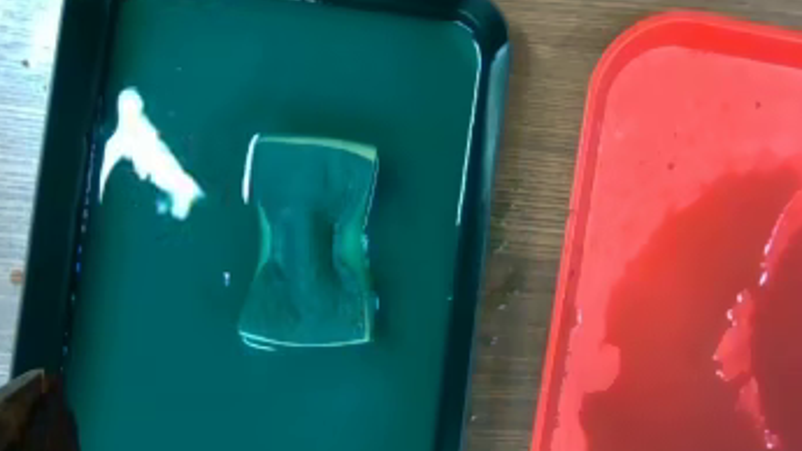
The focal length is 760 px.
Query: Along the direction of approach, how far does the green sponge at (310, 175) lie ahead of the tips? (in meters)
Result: About 0.216m, forward only.
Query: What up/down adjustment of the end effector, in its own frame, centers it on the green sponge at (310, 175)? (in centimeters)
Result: Move 8.4cm down.
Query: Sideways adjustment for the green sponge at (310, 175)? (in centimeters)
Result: Should be 6.2cm to the left.
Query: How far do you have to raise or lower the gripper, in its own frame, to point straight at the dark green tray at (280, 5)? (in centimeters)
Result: Move 2.5cm down.
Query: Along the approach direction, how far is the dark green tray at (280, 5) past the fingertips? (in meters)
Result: Estimated 0.273m.
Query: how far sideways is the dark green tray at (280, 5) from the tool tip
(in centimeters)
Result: About 8.2cm to the left, I think.
